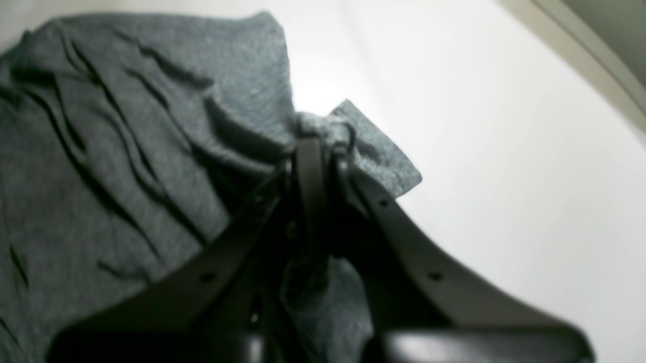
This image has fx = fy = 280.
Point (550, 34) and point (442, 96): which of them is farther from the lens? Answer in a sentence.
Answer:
Point (550, 34) is further away.
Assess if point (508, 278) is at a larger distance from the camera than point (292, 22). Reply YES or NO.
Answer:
NO
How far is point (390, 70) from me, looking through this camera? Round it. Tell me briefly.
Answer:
Depth: 28 centimeters.
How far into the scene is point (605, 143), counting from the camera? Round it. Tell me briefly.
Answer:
Estimated at 30 centimeters.
